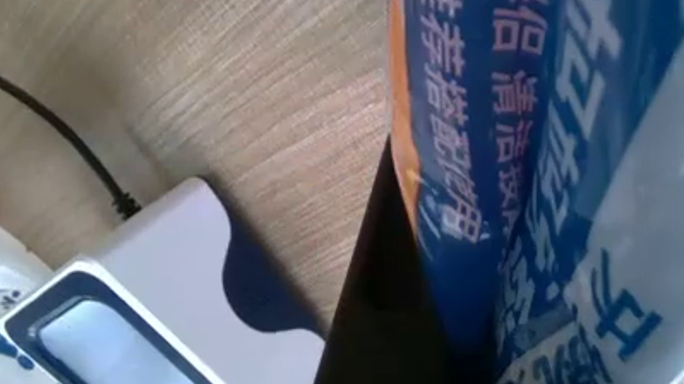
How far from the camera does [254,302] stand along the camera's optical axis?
9.14 inches

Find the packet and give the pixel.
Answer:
(604, 88)

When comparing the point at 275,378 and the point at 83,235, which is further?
the point at 83,235

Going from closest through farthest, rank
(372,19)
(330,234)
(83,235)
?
(372,19), (330,234), (83,235)

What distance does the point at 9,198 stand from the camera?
342 mm

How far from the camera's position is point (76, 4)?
250 mm

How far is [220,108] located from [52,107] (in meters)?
0.106

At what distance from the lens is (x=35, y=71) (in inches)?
11.14

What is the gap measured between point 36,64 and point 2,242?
0.116 meters

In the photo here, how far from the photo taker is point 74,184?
306 millimetres

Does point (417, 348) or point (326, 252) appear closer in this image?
point (417, 348)

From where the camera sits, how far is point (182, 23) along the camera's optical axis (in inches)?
8.91

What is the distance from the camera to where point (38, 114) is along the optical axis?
29.8 cm

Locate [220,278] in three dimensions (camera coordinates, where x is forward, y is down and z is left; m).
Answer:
(0.224, 0.033, 0.046)

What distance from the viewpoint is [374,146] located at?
8.11 inches

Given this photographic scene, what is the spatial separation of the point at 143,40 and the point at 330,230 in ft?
0.363

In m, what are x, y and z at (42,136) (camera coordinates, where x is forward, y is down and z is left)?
(0.303, -0.029, 0.152)

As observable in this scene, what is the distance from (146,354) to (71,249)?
5.57 inches
